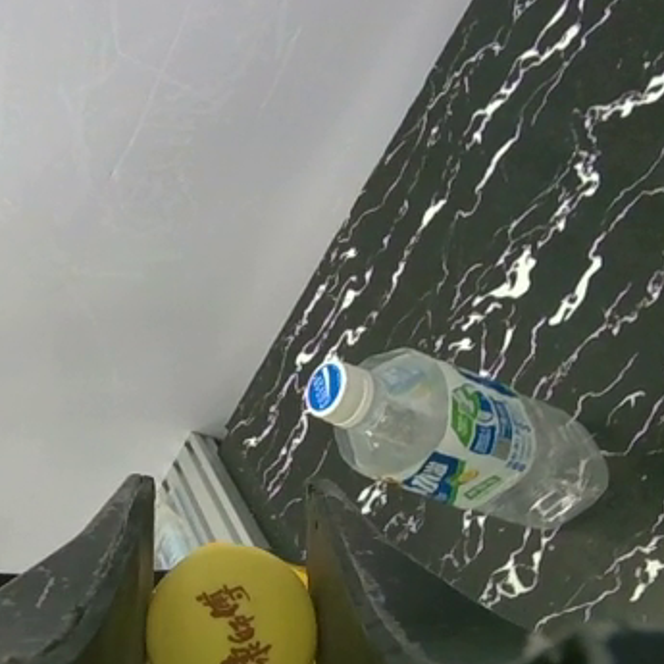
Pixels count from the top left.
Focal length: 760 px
open gripper how much for the bottle seen at 428,426 in cm?

7.0 cm.

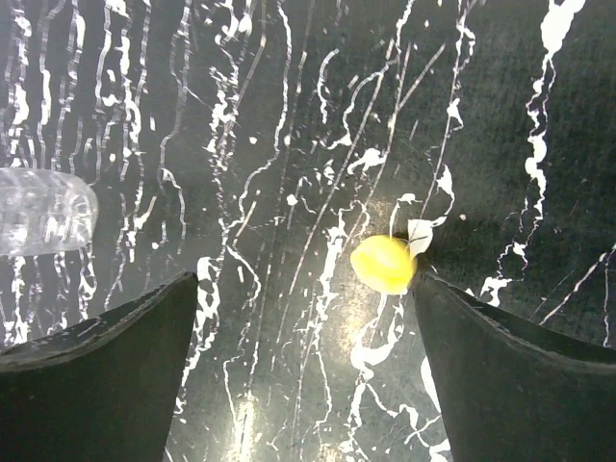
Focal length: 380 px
open gripper how much for the yellow cap in cm?

3.1 cm.

